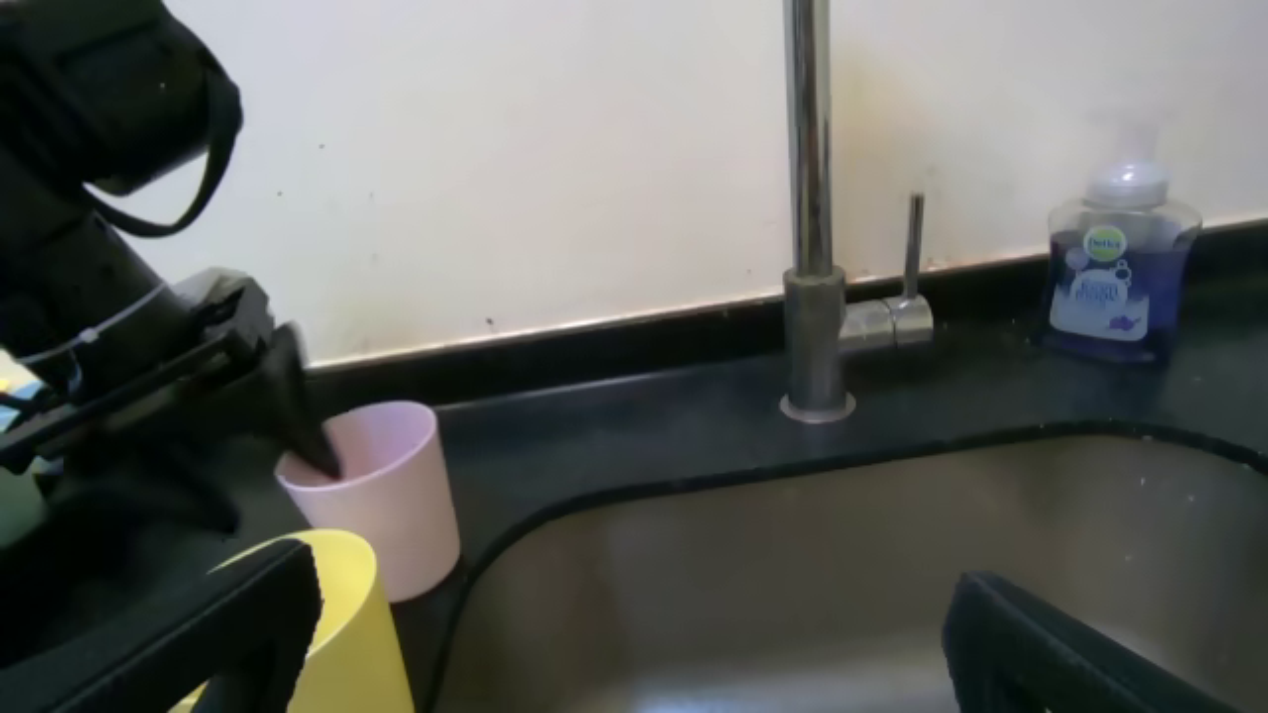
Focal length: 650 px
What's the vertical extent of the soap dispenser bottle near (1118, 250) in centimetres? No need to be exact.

12 cm

